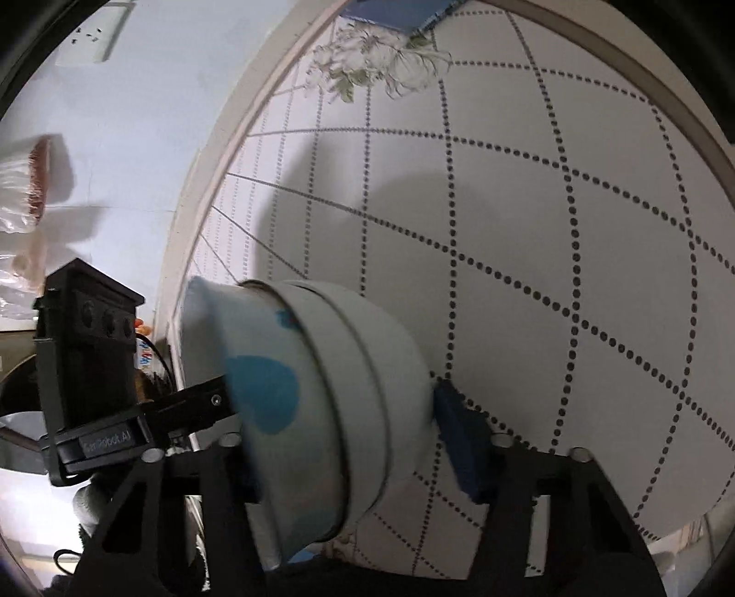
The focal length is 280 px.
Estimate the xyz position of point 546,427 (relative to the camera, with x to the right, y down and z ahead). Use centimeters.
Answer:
(7.5, 4.8, 9.4)

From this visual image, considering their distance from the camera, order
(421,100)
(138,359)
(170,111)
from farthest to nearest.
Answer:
(138,359) > (170,111) > (421,100)

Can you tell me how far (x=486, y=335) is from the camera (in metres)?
0.115

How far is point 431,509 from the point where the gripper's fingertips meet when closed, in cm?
8.4

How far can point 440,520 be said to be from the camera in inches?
4.95

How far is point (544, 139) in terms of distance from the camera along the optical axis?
89 mm

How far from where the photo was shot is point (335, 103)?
0.181 m

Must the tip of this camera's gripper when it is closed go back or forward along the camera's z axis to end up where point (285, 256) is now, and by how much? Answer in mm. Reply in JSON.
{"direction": "forward", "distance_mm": 91}

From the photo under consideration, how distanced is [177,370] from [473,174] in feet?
2.521

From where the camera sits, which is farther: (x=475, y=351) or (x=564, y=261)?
(x=475, y=351)

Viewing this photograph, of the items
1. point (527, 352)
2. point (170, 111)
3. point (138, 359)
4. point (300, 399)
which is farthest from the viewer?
point (138, 359)

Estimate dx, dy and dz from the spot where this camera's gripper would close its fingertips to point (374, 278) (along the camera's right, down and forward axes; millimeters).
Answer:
(4, -55, 28)

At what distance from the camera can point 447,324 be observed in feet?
0.419

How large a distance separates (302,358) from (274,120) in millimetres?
288

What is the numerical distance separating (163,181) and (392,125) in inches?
16.61

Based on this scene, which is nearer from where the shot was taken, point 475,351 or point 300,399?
point 300,399

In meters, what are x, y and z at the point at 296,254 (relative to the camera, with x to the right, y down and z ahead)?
(-0.053, -0.044, 0.209)

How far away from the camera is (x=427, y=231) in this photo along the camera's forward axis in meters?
0.134

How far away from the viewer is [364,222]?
162 mm

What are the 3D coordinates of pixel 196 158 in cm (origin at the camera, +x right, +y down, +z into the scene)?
(-27.2, -24.7, 34.8)

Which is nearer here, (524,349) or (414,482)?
(524,349)

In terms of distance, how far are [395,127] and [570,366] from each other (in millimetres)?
156

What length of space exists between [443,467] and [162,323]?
0.840 meters

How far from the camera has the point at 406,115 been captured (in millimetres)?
138

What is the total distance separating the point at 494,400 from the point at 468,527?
0.255 feet

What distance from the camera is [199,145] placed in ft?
1.088

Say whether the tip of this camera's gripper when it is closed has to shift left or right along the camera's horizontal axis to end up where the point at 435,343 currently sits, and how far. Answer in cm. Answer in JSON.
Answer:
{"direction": "right", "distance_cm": 3.2}
